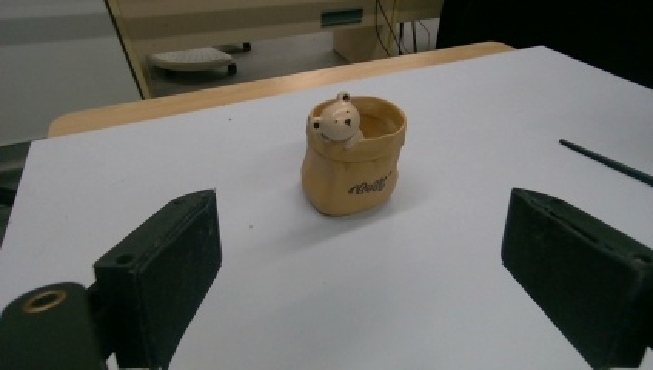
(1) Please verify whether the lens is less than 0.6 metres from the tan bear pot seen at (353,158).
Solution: yes
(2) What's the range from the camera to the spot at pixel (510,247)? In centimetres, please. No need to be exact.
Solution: about 9 centimetres
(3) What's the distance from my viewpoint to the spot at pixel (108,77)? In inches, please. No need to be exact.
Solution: about 49 inches
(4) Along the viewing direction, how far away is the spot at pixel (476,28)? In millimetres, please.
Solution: about 1431 millimetres
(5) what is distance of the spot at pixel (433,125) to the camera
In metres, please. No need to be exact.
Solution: about 0.40 metres
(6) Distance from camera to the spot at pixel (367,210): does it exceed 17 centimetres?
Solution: yes
